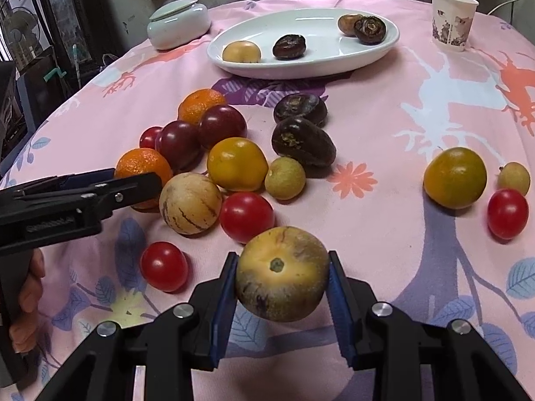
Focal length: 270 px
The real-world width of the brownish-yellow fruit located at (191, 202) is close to 0.039 meters.
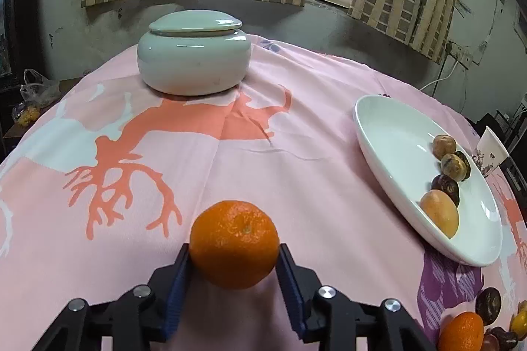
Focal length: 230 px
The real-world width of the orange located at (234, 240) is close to 0.041 meters.
